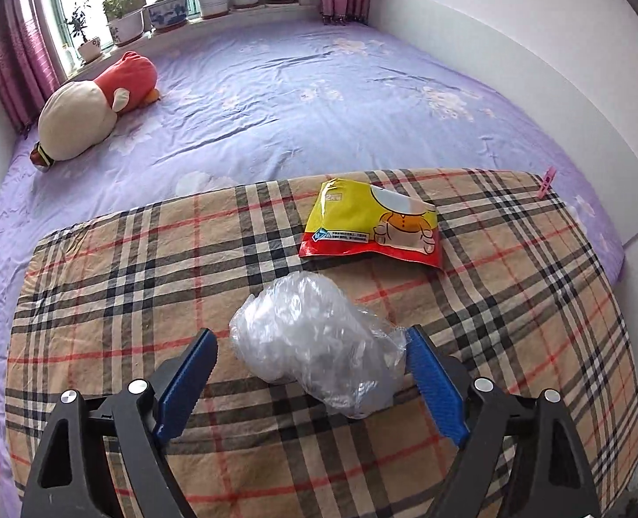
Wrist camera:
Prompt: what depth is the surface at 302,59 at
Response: 869 mm

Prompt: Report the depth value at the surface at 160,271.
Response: 150 mm

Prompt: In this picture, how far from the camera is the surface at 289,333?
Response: 100 mm

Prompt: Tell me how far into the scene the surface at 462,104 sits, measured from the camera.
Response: 758 mm

